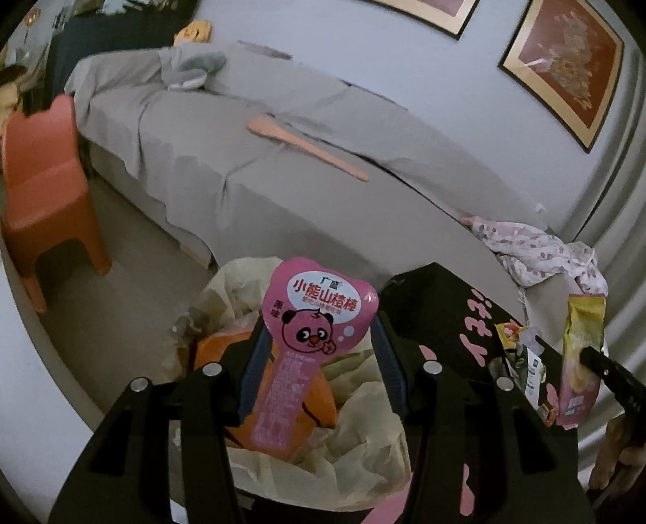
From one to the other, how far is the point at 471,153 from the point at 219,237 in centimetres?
100.9

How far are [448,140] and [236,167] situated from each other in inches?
32.49

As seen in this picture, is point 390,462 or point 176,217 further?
point 176,217

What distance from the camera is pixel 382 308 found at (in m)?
0.485

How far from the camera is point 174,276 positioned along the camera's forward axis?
76.4 cm

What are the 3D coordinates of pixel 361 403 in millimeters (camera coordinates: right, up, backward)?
(38, -138, -220)

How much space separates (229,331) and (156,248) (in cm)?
77.1

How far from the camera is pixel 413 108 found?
3.352 ft

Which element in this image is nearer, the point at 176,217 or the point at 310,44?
the point at 176,217

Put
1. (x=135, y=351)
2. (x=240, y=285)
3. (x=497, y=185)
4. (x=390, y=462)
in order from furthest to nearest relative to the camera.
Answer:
1. (x=497, y=185)
2. (x=135, y=351)
3. (x=240, y=285)
4. (x=390, y=462)

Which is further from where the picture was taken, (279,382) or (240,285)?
(240,285)

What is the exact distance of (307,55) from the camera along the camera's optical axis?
3.377 ft

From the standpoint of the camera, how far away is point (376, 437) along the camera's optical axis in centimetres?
18.6

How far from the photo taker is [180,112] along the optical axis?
2.278ft

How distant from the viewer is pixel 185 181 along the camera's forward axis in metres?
0.610

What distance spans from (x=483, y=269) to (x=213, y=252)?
854mm

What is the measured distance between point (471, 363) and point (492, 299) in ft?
1.220

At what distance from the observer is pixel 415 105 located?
1.010 metres

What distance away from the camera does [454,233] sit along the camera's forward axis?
0.804m

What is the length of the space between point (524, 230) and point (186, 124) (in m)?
1.357

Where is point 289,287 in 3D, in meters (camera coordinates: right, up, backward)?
(-0.014, -0.011, -0.108)

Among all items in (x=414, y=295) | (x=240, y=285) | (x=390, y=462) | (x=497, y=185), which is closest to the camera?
(x=390, y=462)

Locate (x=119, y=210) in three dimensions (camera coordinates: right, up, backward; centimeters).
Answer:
(-86.8, 21.9, -81.7)
